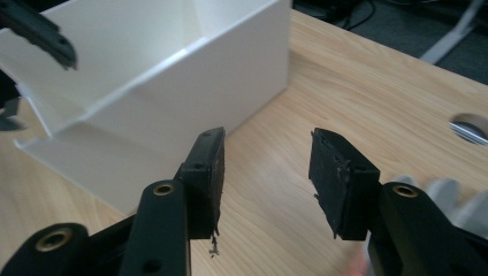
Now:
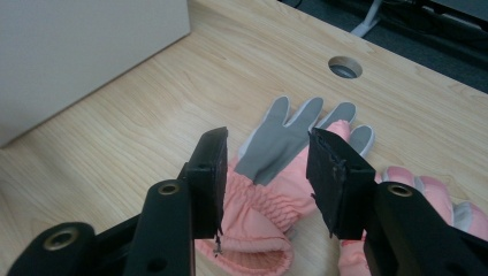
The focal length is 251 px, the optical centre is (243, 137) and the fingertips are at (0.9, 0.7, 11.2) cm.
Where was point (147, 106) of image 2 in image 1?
[252, 176]
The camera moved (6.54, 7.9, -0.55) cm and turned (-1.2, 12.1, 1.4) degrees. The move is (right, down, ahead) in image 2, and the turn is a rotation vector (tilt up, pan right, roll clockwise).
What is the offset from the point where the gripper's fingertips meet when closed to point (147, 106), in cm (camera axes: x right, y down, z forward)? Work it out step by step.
Same point in image 1: (252, 176)
Lens distortion: small
Without the rotation = (252, 176) rotated by (1.2, -12.1, -1.4) degrees = (199, 172)
Shift in y = 172 - 106 = 66 px
Pixels from centre = 172 - 137 = 35 px
Depth = (focal length * move down - pixels from centre * move ahead) / shift = (251 * 7.9 - 35 * (-0.55)) / 66 = (1982.9 - (-19.25)) / 66 = 2002.15 / 66 = 30.3 cm
Right of the camera = (x - centre x) * depth / focal length = (147 - 243) * 30.3 / 251 = -11.6 cm
Down from the camera = (y - centre y) * depth / focal length = (106 - 137) * 30.3 / 251 = -3.7 cm
Offset = (right, down, depth) - fingertips = (-11.6, -3.7, 30.3) - (0.9, 0.7, 11.2) = (-12.5, -4.4, 19.1) cm
Is that point where the fingertips would close? no
